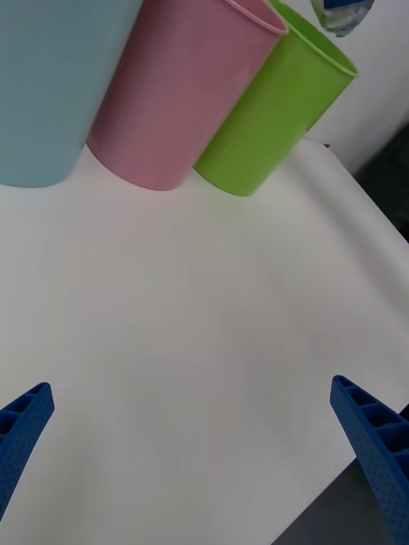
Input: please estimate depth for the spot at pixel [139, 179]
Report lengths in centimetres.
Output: About 45cm.
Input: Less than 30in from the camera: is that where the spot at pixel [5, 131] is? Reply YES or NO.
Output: YES.
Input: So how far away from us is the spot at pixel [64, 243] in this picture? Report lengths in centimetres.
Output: About 33cm.
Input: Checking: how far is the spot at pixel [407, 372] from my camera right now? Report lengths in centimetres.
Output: About 51cm.
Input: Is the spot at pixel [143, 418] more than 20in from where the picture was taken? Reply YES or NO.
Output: NO.
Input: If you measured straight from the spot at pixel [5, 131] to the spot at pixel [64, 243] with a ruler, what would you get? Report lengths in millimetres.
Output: About 103mm.
